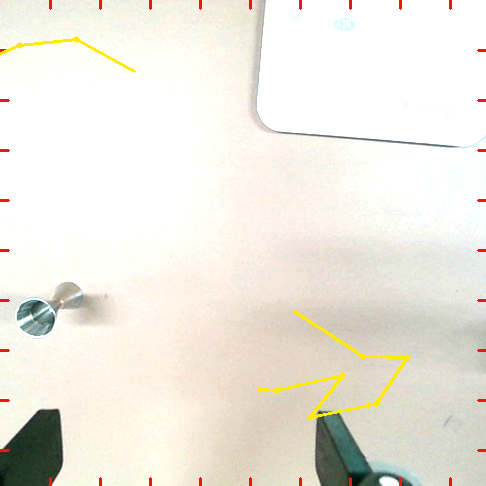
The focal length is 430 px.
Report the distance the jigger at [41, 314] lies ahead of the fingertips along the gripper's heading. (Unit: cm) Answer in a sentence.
Looking down the gripper's axis, the fingertips are behind the jigger at [41, 314] by 35.8 centimeters.
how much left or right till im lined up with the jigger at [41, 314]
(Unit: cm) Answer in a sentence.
The lateral offset of the jigger at [41, 314] from the gripper fingertips is 20.1 centimeters left.
